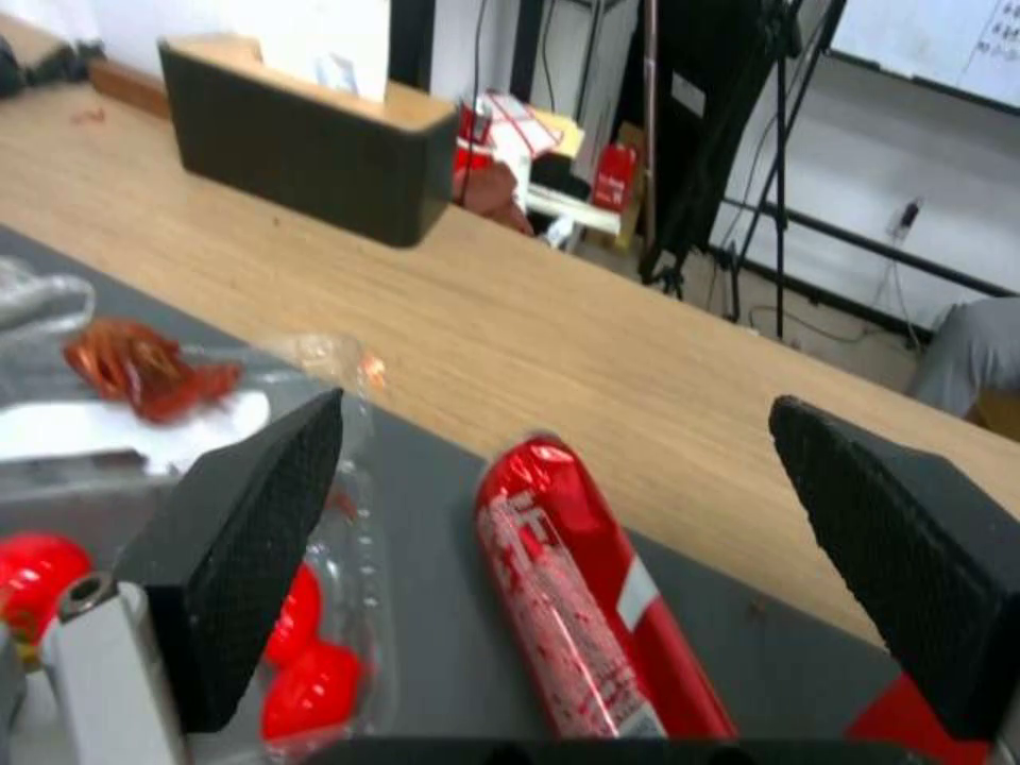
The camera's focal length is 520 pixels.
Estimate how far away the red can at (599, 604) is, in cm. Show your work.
Real size ~ 5.4 cm
Edges: (523, 646), (650, 577)
Size in pixels = sqrt((650 - 523)**2 + (646 - 577)**2) = 145 px
Depth = focal length * real size / size in pixels = 520 * 5.4 / 145 = 19.4 cm
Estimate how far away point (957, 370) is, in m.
1.31
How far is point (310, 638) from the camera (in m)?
0.20
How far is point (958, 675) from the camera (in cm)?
7.4
